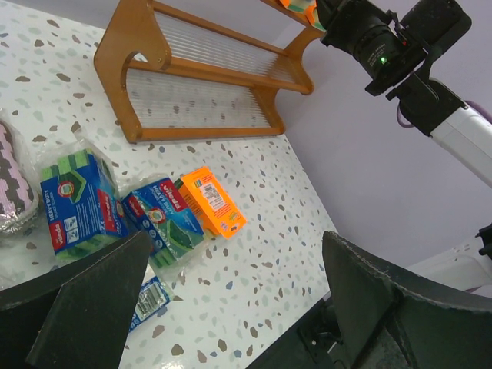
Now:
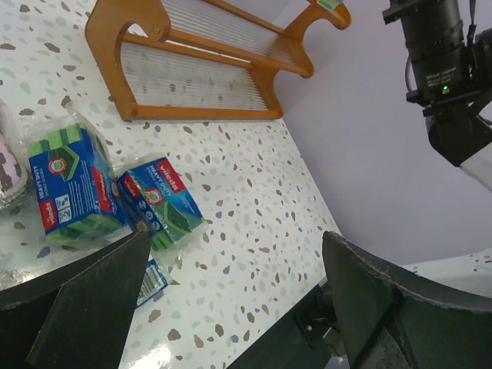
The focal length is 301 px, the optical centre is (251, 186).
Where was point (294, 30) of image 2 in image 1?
[293, 49]
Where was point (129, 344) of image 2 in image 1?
[133, 359]
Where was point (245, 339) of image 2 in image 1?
[248, 354]
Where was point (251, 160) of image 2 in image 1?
[254, 176]
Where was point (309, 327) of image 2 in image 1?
[313, 342]
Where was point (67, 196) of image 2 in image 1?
[74, 218]
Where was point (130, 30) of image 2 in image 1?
[136, 57]
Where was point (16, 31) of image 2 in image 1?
[31, 65]
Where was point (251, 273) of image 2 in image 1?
[254, 288]
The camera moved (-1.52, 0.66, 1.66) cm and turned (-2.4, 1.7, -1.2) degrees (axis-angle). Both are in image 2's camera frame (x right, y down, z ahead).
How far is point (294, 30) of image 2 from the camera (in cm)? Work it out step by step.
Same point in image 1: (293, 49)
Lens distortion: small
Without the rotation = (293, 49) rotated by (2.4, -1.7, 1.2) degrees = (288, 35)
Disparity in x = 288 - 294 = -6 px, too small to triangulate
Depth by eye: about 78.3 cm
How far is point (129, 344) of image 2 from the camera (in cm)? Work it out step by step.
Same point in image 1: (133, 359)
Lens distortion: small
Without the rotation = (133, 359) rotated by (2.4, -1.7, 1.2) degrees = (122, 342)
Disparity in x = 122 - 129 = -7 px, too small to triangulate
Depth by eye: about 35.7 cm
